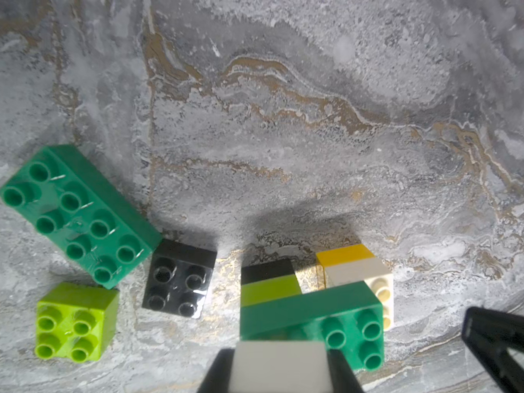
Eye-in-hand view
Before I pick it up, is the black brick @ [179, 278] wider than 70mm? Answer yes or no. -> No
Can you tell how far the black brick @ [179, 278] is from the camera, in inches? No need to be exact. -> 5in
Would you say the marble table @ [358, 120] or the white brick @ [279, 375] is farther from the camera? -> The marble table
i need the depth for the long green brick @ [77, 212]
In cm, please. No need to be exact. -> 12cm
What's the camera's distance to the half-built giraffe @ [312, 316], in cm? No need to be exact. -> 11cm
